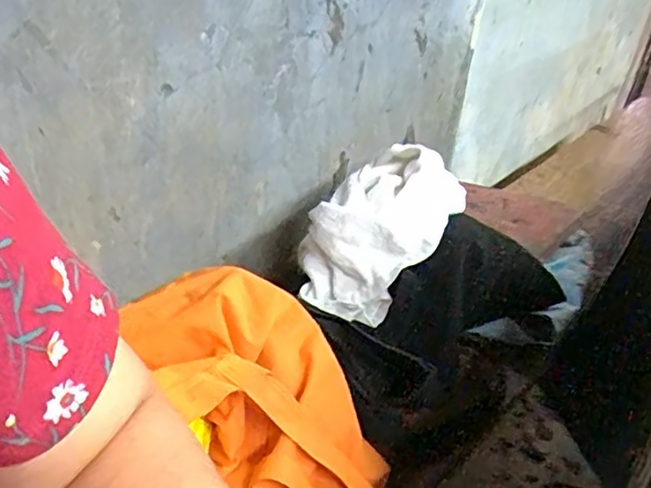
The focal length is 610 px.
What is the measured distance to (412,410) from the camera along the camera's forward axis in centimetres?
60.0

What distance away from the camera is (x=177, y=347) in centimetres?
48.4

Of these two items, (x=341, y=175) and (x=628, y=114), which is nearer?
(x=341, y=175)

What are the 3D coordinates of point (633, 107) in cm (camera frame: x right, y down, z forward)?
(66.4, -29.5, 128.6)

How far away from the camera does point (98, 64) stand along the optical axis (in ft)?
1.706

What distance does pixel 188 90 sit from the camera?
0.607 metres

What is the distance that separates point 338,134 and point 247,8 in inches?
10.01

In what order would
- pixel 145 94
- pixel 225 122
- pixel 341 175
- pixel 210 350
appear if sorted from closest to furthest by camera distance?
pixel 210 350, pixel 145 94, pixel 225 122, pixel 341 175

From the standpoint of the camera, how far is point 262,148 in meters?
0.717

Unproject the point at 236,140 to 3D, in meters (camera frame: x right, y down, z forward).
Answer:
(-0.099, -0.116, 0.682)

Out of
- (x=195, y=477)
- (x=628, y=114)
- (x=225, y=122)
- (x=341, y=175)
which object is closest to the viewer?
(x=195, y=477)

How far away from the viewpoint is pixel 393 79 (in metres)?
0.879

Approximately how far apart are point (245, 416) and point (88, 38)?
1.098 feet

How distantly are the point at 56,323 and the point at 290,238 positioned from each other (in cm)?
54.3

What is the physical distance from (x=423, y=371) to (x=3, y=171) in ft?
1.403

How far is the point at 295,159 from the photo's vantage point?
30.57 inches

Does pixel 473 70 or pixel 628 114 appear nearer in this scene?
pixel 473 70

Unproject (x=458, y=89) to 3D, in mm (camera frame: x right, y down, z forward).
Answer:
(235, -273, 1064)

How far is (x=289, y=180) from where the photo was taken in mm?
779

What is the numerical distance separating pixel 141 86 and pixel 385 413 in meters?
0.399

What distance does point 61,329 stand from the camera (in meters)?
0.249

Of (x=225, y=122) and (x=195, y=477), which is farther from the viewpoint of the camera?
(x=225, y=122)

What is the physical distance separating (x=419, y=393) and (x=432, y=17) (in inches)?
22.61
